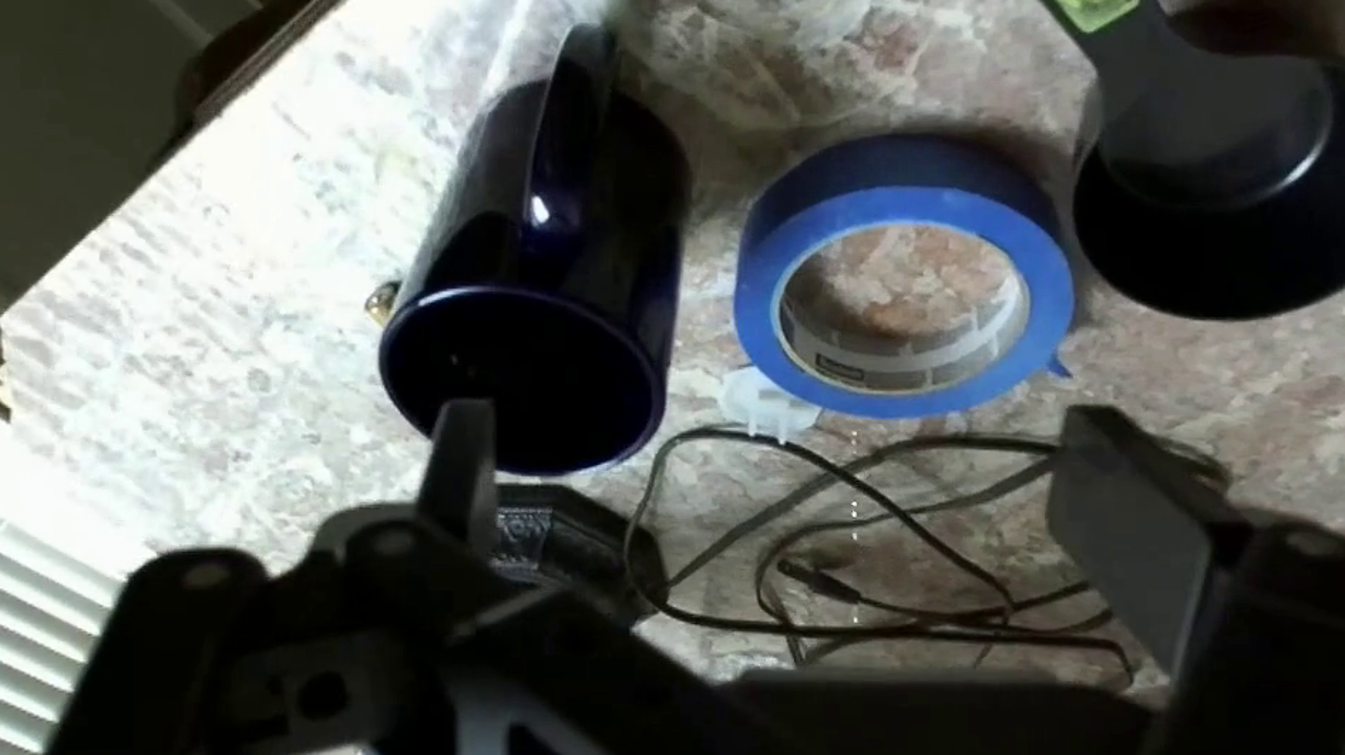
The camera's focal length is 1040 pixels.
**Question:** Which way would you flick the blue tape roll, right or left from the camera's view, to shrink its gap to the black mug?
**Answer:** left

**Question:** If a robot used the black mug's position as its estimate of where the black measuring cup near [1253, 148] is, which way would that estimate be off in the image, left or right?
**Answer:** left

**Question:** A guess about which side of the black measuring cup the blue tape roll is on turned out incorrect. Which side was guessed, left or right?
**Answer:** right

